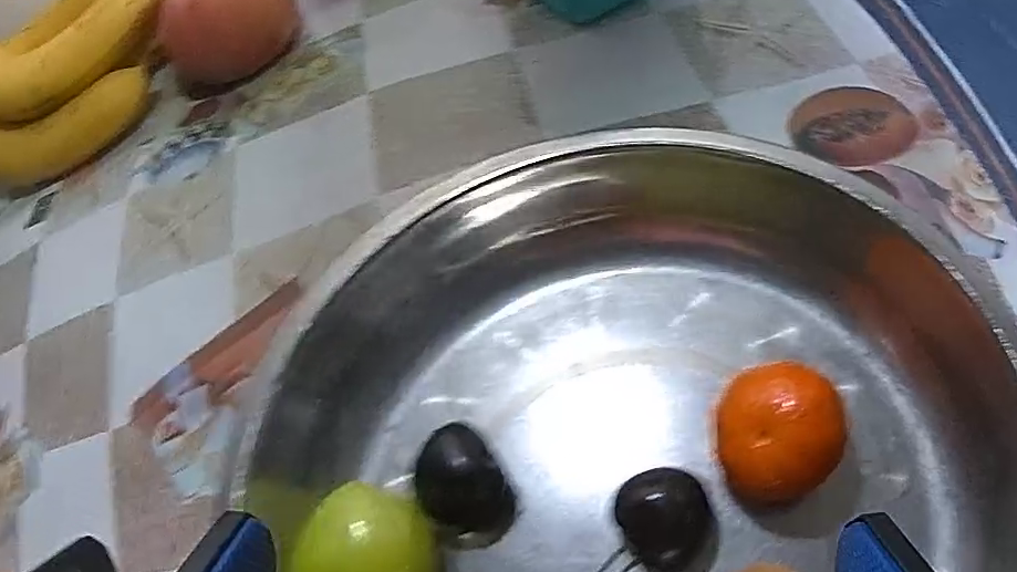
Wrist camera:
Comparing how far the steel bowl located at (574, 297) and the dark cherry located at (661, 511) are from the camera, the farther is the steel bowl.
Measured in 3D, the distance from the steel bowl located at (574, 297) to the orange located at (777, 416) is 8 centimeters.
Looking through the camera, the orange located at (777, 416) is about 16 centimeters away.
